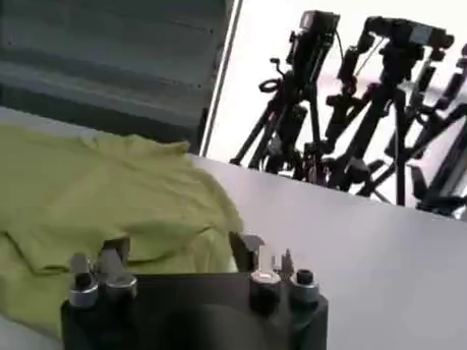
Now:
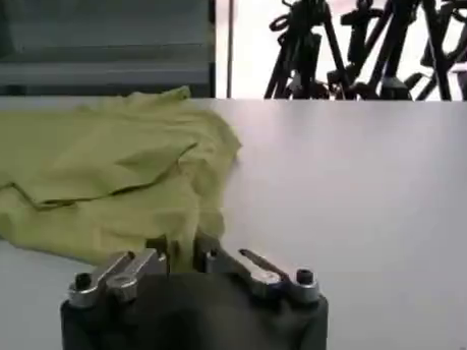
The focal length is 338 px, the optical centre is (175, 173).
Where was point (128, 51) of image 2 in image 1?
[120, 75]
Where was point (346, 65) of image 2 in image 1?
[322, 139]
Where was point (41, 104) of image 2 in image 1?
[32, 124]
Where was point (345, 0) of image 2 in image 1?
[330, 81]
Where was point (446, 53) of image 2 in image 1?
[405, 148]
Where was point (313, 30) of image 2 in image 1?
[302, 103]
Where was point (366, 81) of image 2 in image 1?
[336, 157]
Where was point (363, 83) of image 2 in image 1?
[333, 159]
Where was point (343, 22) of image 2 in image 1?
[327, 103]
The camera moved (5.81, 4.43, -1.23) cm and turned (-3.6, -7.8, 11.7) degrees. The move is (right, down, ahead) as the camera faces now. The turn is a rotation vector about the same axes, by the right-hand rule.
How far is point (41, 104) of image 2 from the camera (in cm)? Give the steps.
Match in image 1: (32, 124)
Lens distortion: small
Corrected for the turn = (32, 124) rotated by (3.6, 7.8, -11.7) degrees = (74, 130)
Parallax in x = 74 - 41 = 33 px
Pixels from centre = 74 - 175 = -101 px
Depth = (focal length × move right - pixels from centre × move ahead) / parallax = (338 × 5.81 - (-101) × (-1.23)) / 33 = (1963.78 - 124.23) / 33 = 1839.55 / 33 = 55.7 cm
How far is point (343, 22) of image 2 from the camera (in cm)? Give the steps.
Match in image 1: (327, 103)
Lens distortion: small
Corrected for the turn = (327, 103) rotated by (3.6, 7.8, -11.7) degrees = (368, 37)
Parallax in x = 368 - 343 = 25 px
Pixels from centre = 368 - 175 = 193 px
Depth = (focal length × move right - pixels from centre × move ahead) / parallax = (338 × 5.81 - 193 × (-1.23)) / 25 = (1963.78 - (-237.39)) / 25 = 2201.17 / 25 = 88.0 cm
